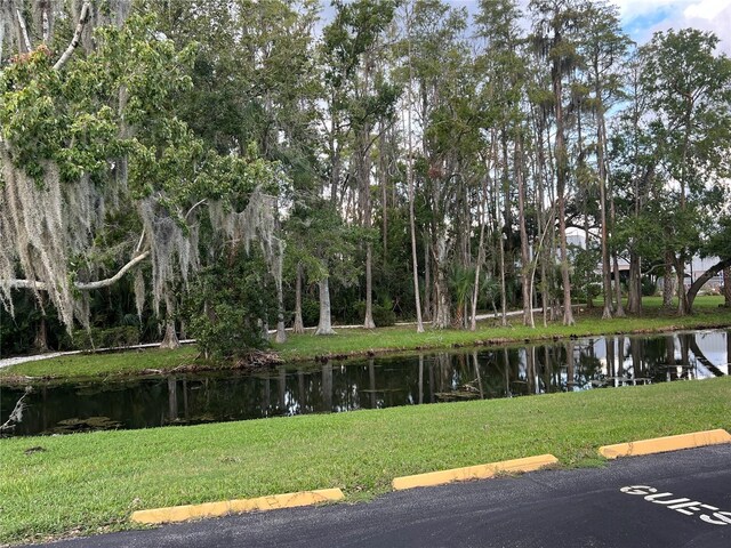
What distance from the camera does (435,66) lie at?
27734mm

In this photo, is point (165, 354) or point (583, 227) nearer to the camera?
point (165, 354)

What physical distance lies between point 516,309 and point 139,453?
39.1 m

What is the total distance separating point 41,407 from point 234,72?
12505 mm

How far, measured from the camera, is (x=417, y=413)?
30.5 feet

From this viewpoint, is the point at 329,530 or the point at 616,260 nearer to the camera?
the point at 329,530

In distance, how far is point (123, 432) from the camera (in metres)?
8.98

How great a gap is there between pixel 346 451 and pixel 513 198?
40.0 m

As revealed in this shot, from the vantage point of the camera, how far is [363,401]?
13633mm

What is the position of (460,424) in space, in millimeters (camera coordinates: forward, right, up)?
(7777, 1302, -2051)

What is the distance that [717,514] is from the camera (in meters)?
4.35

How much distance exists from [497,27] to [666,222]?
1408cm

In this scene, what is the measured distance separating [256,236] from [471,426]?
1035 cm

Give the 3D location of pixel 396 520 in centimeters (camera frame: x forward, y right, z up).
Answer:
(446, 25, -193)

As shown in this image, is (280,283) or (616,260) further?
(616,260)

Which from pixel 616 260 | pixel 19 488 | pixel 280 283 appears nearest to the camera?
pixel 19 488

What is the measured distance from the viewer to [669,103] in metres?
32.8

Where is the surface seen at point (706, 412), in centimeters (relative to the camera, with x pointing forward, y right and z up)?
(748, 448, -182)

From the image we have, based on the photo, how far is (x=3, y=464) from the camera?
6.39m

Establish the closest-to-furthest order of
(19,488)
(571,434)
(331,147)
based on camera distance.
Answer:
(19,488) → (571,434) → (331,147)

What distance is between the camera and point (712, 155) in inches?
1246

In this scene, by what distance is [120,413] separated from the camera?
13008mm

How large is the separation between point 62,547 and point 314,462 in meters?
2.45
